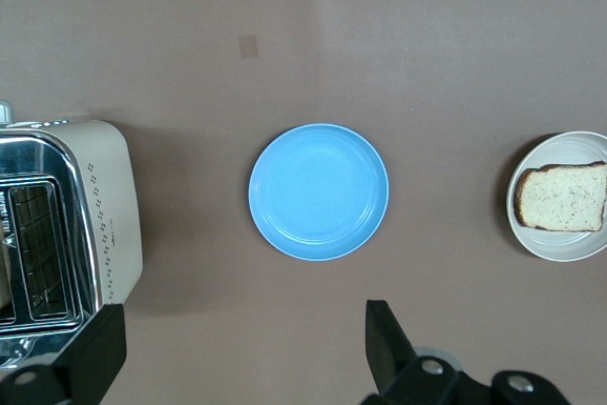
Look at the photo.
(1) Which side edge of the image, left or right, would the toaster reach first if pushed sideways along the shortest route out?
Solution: left
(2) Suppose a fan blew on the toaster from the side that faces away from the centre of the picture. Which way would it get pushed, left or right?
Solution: right
